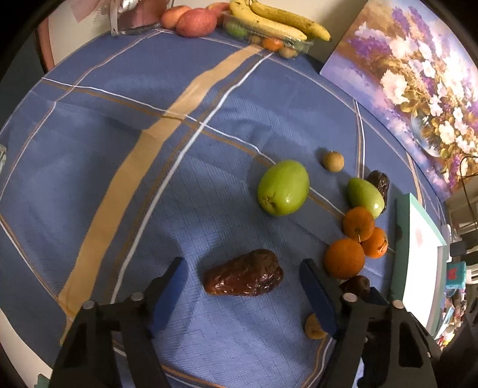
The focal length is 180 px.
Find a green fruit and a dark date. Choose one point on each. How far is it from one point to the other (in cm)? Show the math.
Green fruit: at (283, 190), depth ≈ 12.9 cm
Dark date: at (253, 274), depth ≈ 11.1 cm
Gap in the image plane ≈ 5.9 cm
Depth gap = 12.9 − 11.1 = 1.8 cm
Total distance = √(gap in the image plane² + depth gap²) = √(5.9² + 1.8²) = 6.2 cm
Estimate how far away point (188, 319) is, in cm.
11.4
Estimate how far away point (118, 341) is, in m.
0.089
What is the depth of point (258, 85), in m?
0.199
